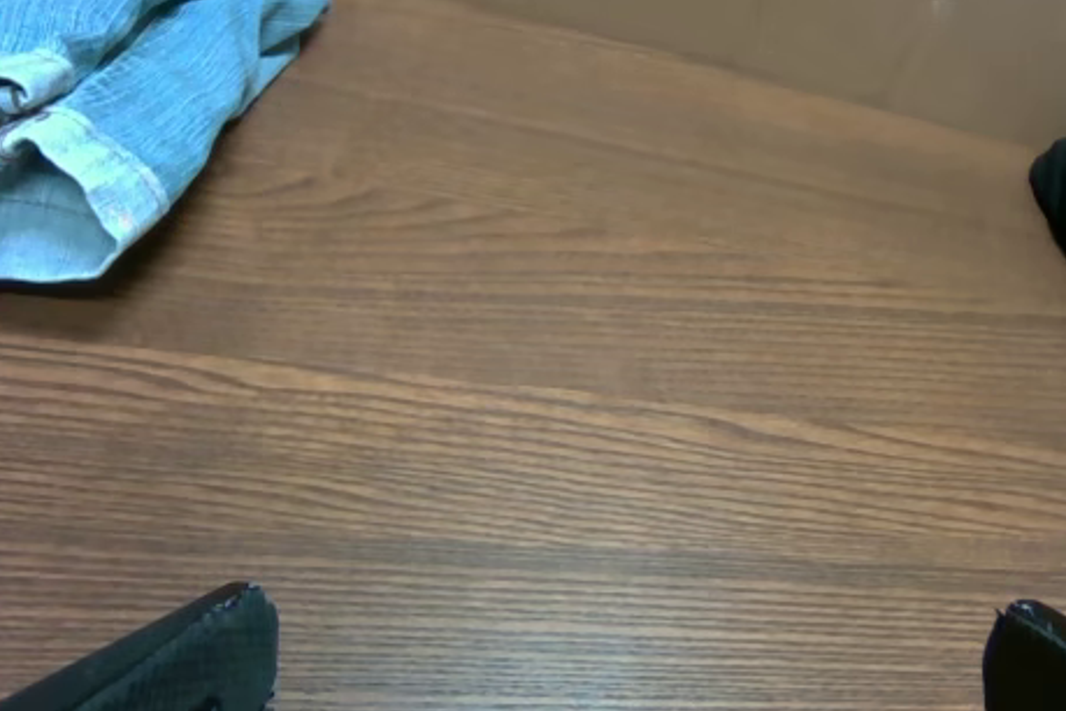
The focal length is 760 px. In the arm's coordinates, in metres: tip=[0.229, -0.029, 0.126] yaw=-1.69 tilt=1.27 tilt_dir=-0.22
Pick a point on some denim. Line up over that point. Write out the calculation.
Denim: at (84, 52)
Going straight down, the gripper lands: below the image
Error right in the image: about -0.185 m
Error up in the image: about 0.226 m
Image right, in the arm's axes = (cos(yaw), sin(yaw)) = (cos(-1.69), sin(-1.69)) = (-0.119, -0.993)
Image up, in the arm's axes = (-sin(yaw), cos(yaw)) = (0.993, -0.119)
Move = error right * image right + error up * image up = -0.185 * (-0.119, -0.993) + 0.226 * (0.993, -0.119) = (0.246, 0.157) m
Goal = tip + move = (0.229, -0.029) + (0.246, 0.157) = (0.475, 0.128) m
Distance to move = sqrt(0.246^2 + 0.157^2) = 0.292 m
Lined up already (within 0.02 m)? 0.292 >= 0.02, so no
